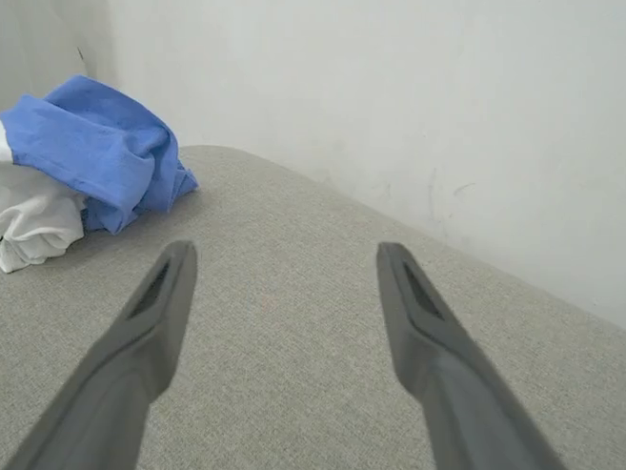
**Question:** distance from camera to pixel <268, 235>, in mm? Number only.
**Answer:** 399

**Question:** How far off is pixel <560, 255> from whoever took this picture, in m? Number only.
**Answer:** 0.507

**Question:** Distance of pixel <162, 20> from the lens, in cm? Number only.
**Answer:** 77.2

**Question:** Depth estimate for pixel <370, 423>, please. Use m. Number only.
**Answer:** 0.256

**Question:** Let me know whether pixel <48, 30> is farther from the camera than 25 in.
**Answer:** Yes

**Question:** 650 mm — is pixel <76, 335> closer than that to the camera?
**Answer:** Yes

